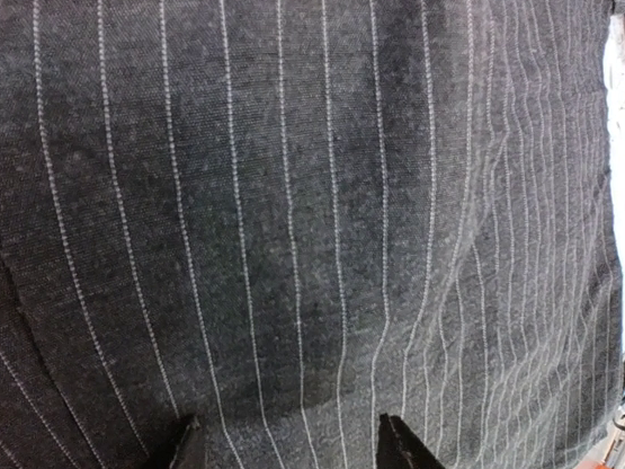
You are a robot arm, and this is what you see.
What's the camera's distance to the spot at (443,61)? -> About 78 millimeters from the camera.
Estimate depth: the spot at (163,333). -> It's roughly 74 millimeters from the lens.
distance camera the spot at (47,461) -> Somewhere near 61 millimeters.
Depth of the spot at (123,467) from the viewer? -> The camera is 73 millimeters from the spot at (123,467).
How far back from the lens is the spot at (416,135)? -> I'd estimate 83 millimeters.
